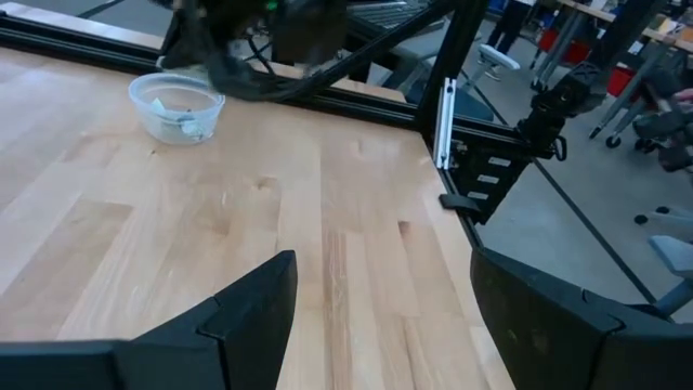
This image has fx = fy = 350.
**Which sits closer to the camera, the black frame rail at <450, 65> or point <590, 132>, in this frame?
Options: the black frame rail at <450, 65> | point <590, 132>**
the black frame rail at <450, 65>

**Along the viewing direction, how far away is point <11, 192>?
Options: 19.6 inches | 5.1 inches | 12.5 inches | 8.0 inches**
12.5 inches

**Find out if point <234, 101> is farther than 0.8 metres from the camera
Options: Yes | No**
No

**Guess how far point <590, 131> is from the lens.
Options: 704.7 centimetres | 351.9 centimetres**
351.9 centimetres

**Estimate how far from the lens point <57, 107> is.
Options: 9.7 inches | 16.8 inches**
16.8 inches

